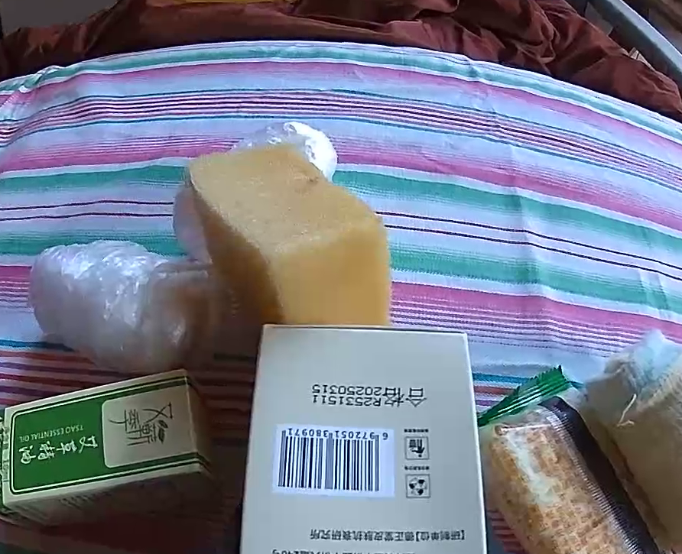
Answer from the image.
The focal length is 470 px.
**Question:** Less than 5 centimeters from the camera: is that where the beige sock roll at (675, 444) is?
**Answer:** no

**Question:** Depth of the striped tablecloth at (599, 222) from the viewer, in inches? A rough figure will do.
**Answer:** 9 inches

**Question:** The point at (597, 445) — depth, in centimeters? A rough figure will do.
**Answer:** 13 centimeters

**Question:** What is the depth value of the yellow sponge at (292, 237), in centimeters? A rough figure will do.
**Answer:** 11 centimeters

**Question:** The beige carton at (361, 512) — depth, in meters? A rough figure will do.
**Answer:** 0.08 meters

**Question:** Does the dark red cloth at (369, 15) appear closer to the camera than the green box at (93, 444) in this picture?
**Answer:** no

